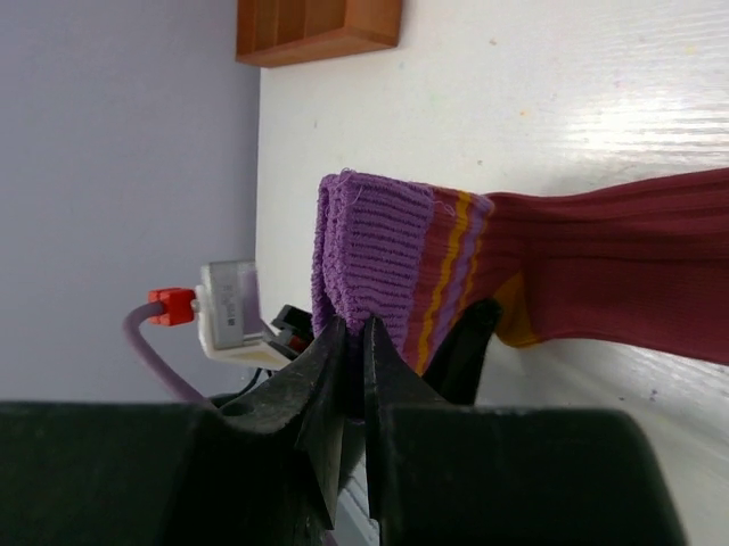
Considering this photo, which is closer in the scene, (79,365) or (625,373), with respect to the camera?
(625,373)

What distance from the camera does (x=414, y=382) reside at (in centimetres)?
8.8

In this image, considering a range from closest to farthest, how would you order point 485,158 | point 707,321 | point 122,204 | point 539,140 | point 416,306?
point 416,306
point 707,321
point 539,140
point 485,158
point 122,204

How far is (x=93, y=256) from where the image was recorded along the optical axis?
0.678m

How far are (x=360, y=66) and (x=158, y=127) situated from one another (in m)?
0.399

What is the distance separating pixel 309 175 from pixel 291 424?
0.509m

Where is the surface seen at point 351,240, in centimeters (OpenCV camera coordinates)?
(-0.7, -0.9, 13.8)

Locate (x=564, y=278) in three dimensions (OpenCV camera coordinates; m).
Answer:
(0.099, 0.004, 0.232)

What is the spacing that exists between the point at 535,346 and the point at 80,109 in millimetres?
675

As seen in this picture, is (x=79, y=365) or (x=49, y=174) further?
(x=79, y=365)

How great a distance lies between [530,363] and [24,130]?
69.7 cm

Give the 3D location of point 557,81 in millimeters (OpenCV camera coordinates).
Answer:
(102, -105, 246)

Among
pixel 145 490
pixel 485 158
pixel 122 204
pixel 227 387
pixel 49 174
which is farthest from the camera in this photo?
pixel 227 387

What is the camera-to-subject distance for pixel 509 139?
27.8 cm

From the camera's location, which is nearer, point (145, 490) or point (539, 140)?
point (145, 490)

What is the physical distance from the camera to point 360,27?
0.354 meters

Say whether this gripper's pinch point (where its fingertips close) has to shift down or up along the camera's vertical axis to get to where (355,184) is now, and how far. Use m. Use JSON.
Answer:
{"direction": "up", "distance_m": 0.045}

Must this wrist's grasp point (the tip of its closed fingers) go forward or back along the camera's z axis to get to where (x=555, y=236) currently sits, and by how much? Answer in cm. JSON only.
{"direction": "forward", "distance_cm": 8.0}

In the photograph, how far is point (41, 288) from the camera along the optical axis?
65.4 cm

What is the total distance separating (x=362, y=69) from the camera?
0.426m

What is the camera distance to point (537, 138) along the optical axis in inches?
10.26

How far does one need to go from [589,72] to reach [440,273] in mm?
148

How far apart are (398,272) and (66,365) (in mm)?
752

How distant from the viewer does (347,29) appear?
0.353 metres

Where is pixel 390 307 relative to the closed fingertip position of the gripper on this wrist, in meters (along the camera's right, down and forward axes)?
(0.011, -0.006, 0.000)

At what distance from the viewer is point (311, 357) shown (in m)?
0.103

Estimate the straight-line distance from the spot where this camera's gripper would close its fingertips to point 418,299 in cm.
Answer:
2.7
